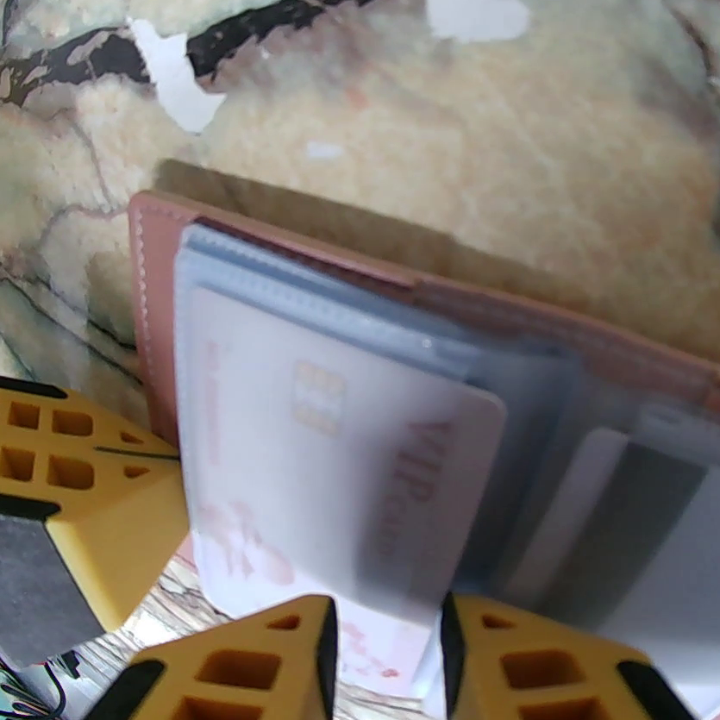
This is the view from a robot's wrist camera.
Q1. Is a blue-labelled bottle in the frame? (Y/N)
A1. N.

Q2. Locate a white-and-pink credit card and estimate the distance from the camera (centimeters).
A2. (413, 458), 8.2 centimetres

